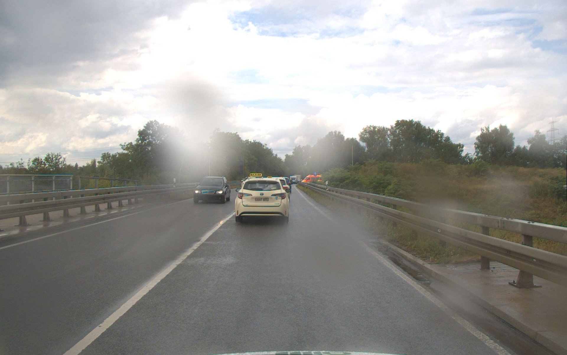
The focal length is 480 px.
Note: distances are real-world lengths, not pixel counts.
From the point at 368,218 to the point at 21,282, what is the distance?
1164 centimetres

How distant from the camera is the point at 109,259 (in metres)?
8.78

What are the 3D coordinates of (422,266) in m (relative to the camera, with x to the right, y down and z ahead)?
(2.36, 1.54, 8.38)

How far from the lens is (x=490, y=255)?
6.79 meters

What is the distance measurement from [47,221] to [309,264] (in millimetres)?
9498

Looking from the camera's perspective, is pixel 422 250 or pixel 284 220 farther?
pixel 284 220

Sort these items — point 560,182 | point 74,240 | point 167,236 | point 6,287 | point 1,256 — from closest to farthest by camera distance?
1. point 6,287
2. point 1,256
3. point 74,240
4. point 167,236
5. point 560,182

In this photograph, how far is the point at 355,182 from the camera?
54.5 meters

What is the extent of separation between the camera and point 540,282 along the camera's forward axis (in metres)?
6.43

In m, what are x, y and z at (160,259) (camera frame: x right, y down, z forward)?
(-2.34, 1.48, 8.74)

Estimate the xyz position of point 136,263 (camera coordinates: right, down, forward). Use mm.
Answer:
(-2649, 1487, 8352)

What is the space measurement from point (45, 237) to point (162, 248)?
11.4 feet

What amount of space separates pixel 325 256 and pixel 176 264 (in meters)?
2.92

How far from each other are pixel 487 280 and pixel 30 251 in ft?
27.6

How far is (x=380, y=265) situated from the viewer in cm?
852

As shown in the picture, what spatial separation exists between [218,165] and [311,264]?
67.8 metres

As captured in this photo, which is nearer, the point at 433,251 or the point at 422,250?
the point at 433,251

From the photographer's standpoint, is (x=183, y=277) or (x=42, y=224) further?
(x=42, y=224)

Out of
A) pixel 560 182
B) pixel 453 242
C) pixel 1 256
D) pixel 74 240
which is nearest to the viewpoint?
pixel 453 242

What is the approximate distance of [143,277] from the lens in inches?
286

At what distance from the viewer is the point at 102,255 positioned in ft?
30.0

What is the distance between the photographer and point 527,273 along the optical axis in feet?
20.3

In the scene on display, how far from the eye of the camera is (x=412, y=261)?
8.95m
